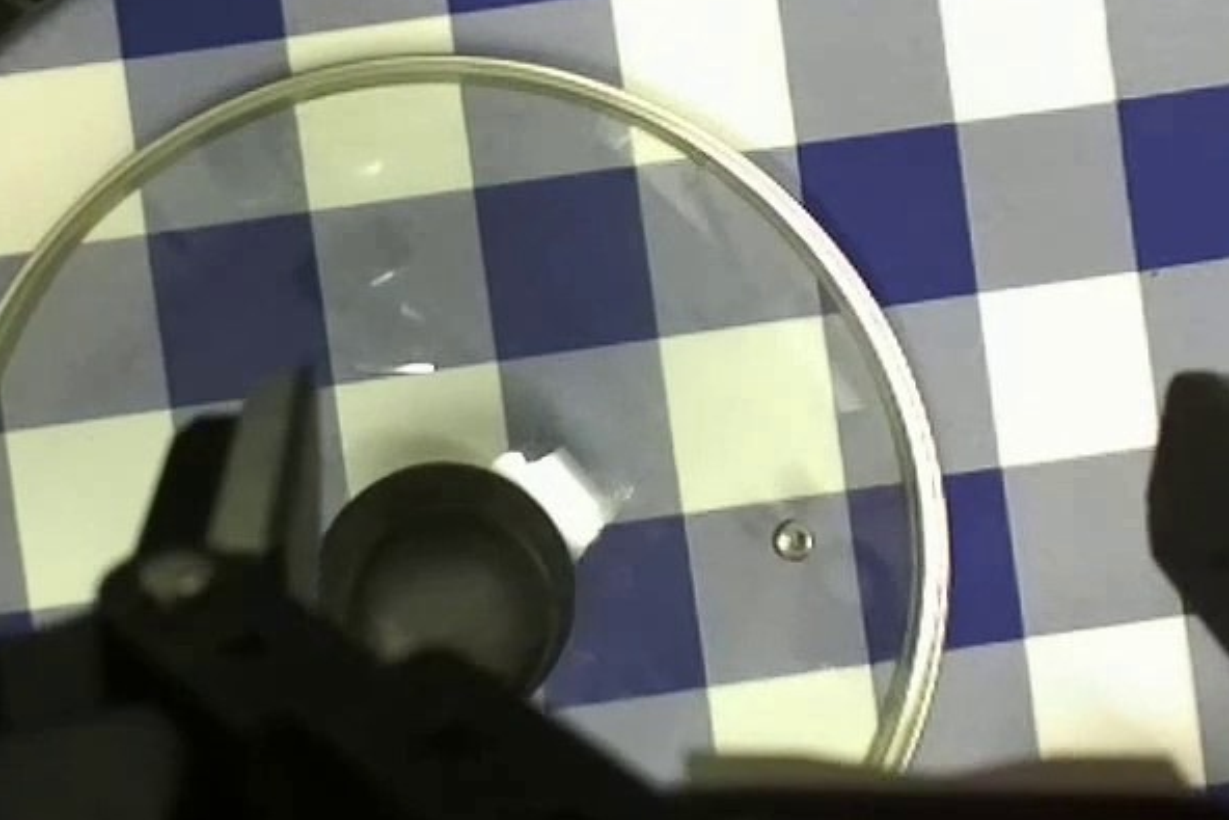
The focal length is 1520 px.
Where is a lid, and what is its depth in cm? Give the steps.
Location: (567, 304)
Opposite edges: (17, 275), (941, 506)
Apparent span = √((941 − 17)² + (506 − 275)²) = 952 px
Actual span ≈ 23.4 cm
Depth = focal length × actual span ÷ apparent span = 1520 × 23.4 ÷ 952 = 37.4 cm
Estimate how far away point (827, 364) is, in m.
0.38
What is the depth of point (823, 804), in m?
0.10
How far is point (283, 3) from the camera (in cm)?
37.6
